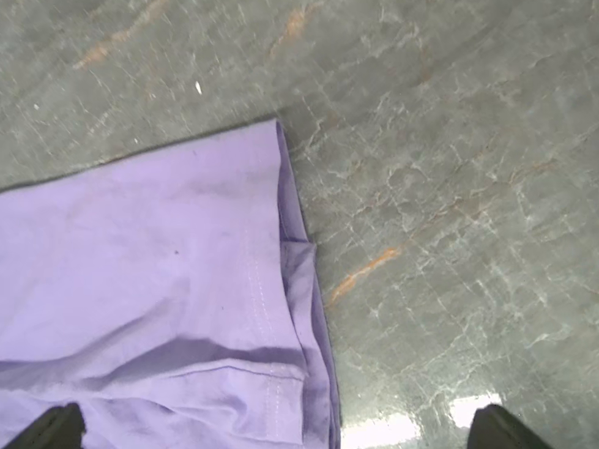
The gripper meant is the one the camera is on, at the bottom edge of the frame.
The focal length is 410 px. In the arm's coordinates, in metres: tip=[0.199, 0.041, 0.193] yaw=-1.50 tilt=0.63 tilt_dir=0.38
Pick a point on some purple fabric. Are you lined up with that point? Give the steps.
Purple fabric: at (119, 289)
Spot straight below the gripper: (339, 312)
Error right in the picture ≈ -0.158 m
Error up in the picture ≈ 0.011 m
Picture right, in the arm's axes = (cos(yaw), sin(yaw)) = (cos(-1.50), sin(-1.50)) = (0.071, -0.997)
Picture up, in the arm's axes = (-sin(yaw), cos(yaw)) = (0.997, 0.071)
Move = error right × picture right + error up × picture up = -0.158 × (0.071, -0.997) + 0.011 × (0.997, 0.071) = (0.000, 0.158) m
Goal = tip + move = (0.199, 0.041) + (0.000, 0.158) = (0.199, 0.199) m
Distance to move = √(0.000² + 0.158²) = 0.158 m
Lined up (within 0.02 m)? 0.158 ≥ 0.02, so no
